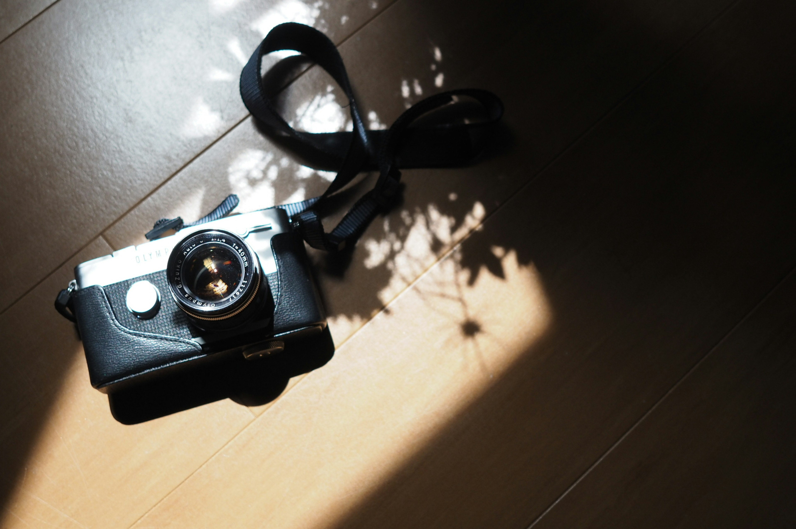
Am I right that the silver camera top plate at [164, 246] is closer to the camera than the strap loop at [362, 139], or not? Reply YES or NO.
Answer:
YES
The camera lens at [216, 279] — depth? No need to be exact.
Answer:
approx. 38 cm
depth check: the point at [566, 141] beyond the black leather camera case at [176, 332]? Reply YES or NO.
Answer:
YES
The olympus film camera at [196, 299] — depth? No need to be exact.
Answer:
approx. 37 cm
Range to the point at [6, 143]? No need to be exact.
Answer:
approx. 46 cm
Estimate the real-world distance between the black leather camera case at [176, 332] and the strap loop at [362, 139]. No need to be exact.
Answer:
approx. 16 cm
